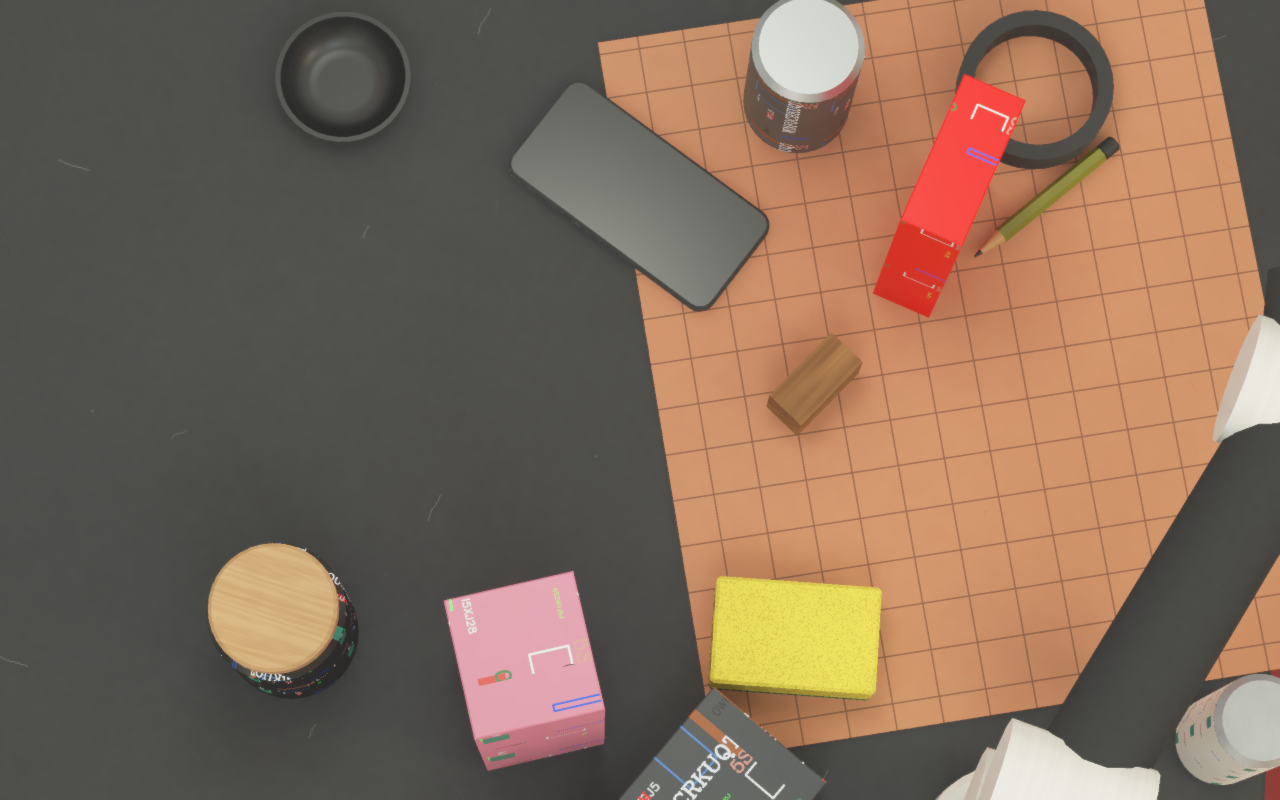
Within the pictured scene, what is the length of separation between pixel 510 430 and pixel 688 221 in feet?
0.551

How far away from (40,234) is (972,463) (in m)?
0.585

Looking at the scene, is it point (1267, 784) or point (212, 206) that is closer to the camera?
point (212, 206)

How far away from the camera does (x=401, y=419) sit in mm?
2008

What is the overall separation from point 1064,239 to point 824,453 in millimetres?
200

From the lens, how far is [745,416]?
6.592 ft

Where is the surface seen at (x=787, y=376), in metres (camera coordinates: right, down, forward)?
(0.090, -0.014, 2.014)

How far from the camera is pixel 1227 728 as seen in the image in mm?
1845

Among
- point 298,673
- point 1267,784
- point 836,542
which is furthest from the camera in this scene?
point 1267,784

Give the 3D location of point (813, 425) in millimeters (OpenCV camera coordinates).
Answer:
(105, 15, 2009)

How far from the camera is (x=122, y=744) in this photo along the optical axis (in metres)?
1.970

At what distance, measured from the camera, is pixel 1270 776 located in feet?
9.363

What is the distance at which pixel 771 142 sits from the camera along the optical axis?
2.027m

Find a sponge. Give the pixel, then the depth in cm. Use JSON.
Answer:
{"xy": [794, 638], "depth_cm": 194.4}

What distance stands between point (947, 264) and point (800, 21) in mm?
171

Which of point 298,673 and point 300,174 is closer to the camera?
point 298,673

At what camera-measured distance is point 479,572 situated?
6.533 ft

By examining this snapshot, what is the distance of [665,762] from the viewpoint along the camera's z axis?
6.276 ft
